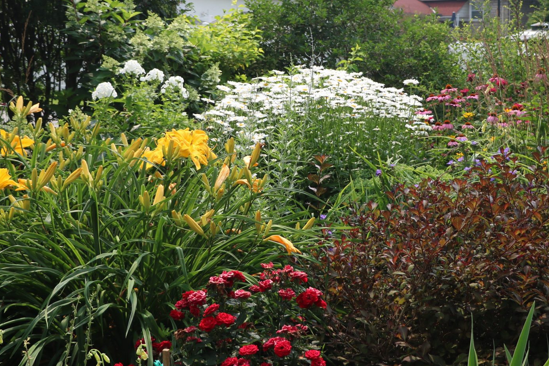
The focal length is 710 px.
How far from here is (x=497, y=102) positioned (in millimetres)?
6362

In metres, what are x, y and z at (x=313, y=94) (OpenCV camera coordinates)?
(0.35, -0.79, 6.24)

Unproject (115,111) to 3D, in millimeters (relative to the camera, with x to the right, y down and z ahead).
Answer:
(-1340, -612, 5978)

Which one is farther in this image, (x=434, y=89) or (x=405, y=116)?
(x=434, y=89)

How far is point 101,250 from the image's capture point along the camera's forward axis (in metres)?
2.91

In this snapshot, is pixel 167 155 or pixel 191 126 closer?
pixel 167 155

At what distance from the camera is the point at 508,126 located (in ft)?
18.5

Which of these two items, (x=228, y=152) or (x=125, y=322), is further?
(x=228, y=152)

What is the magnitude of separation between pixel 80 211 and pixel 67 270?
30 centimetres

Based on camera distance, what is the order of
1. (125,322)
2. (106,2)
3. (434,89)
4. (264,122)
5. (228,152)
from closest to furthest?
(125,322)
(228,152)
(264,122)
(106,2)
(434,89)

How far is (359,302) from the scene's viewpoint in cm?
293

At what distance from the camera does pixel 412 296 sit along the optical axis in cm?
285

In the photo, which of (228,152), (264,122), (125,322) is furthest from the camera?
(264,122)

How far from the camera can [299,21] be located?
10.6 m

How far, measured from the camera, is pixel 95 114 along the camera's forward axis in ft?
20.2

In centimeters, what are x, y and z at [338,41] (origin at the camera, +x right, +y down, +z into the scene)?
(98, -217, 1062)

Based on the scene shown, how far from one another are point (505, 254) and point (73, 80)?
6.89 meters

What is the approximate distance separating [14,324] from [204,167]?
3.70 feet

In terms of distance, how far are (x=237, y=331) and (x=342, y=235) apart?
943mm

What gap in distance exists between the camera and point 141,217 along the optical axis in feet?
9.54

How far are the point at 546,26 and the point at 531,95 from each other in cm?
148

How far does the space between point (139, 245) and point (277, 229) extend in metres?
0.65

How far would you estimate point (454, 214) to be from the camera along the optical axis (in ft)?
9.80
